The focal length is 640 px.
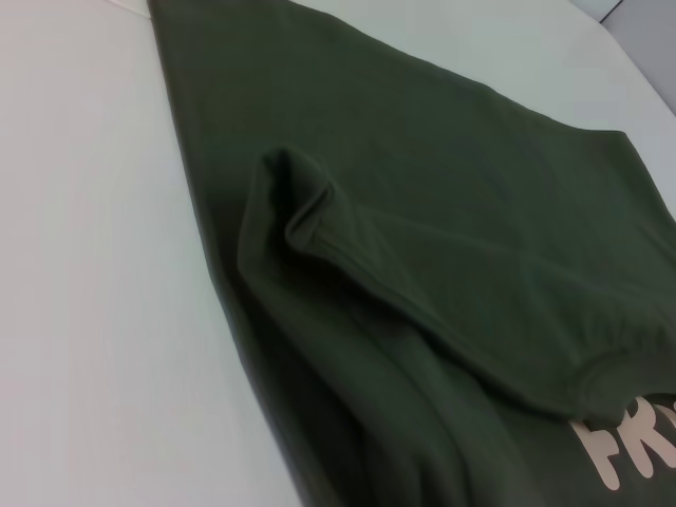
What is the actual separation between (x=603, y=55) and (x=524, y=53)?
33.9 cm

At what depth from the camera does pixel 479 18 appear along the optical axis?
26.71 inches

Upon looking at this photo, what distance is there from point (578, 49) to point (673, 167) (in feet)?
0.726

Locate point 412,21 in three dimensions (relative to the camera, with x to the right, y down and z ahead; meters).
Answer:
(0.069, -0.199, 0.546)

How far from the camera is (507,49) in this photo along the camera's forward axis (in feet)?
2.185

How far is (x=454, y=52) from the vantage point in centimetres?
56.3

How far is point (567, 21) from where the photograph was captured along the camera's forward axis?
96.3 centimetres

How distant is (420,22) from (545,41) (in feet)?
0.991

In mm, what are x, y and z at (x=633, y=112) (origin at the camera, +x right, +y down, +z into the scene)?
(387, -187, 834)

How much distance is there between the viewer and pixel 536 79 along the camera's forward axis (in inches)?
25.92

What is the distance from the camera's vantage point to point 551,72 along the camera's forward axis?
71.3 cm

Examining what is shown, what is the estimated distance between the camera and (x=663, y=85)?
3.394 feet

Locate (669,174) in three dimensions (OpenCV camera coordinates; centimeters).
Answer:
(38.1, -9.4, 73.3)

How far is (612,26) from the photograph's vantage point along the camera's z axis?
1.124m

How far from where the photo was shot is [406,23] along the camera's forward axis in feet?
1.754

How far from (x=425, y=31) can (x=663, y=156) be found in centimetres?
39.8
